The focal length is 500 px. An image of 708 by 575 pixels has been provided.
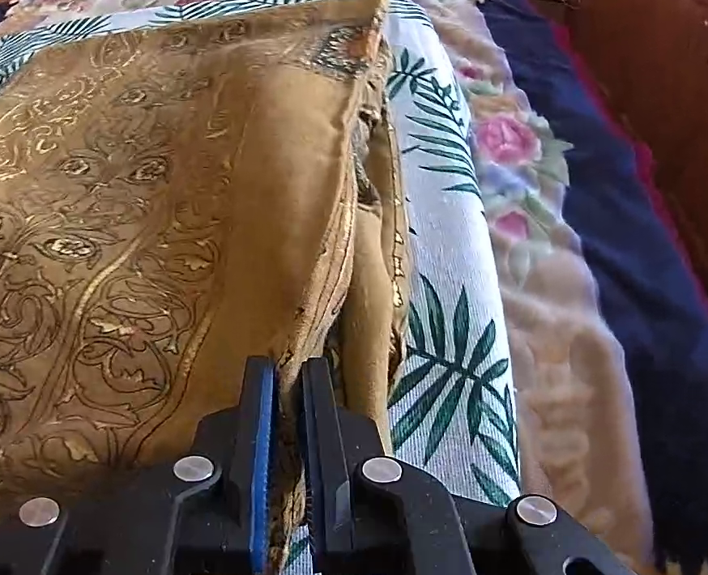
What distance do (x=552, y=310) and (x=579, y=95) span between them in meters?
0.471

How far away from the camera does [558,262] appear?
569 millimetres

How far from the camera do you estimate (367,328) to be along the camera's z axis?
0.152 metres

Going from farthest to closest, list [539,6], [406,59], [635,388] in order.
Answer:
[539,6] → [635,388] → [406,59]

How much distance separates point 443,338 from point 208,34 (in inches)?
8.82

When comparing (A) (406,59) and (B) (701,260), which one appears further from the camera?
(B) (701,260)

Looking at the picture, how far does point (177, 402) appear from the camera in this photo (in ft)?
0.444

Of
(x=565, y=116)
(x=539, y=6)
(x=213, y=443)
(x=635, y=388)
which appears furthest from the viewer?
(x=539, y=6)

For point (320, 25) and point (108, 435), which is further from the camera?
point (320, 25)

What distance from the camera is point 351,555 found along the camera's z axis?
2.73 inches

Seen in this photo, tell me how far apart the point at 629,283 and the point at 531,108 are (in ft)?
1.146

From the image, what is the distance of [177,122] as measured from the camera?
215mm

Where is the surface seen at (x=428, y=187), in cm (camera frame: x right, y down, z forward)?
(4.3, -5.6, 28.1)

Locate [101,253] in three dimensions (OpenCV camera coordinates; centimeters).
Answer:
(-9.2, -1.2, 16.8)

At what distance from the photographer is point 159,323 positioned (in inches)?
5.93

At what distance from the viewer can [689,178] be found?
44.76 inches

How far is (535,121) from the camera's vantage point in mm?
726

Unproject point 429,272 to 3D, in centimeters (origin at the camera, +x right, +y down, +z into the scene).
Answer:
(3.7, -0.7, 24.4)

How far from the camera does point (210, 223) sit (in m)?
0.171

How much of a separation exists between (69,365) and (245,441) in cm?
8.8

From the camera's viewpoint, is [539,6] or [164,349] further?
[539,6]

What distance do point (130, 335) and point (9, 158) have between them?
5.49 inches

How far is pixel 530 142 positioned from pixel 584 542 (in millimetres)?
721
